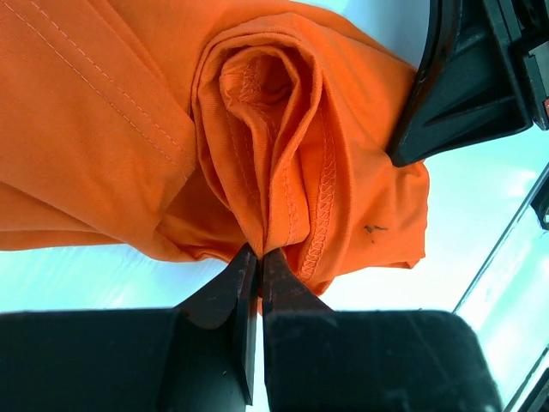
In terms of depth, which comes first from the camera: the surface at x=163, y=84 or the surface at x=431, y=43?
The surface at x=163, y=84 is nearer the lens.
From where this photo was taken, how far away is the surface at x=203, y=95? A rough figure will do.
Roughly 0.15 m from the viewpoint.
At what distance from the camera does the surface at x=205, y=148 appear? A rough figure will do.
Looks like 0.15 m.
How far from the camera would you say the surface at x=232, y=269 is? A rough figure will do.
About 0.11 m.
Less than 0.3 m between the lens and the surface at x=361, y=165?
yes
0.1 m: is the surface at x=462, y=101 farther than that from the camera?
yes
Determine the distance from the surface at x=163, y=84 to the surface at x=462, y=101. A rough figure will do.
Roughly 0.16 m in a straight line.
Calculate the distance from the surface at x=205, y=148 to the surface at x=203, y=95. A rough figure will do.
roughly 0.02 m
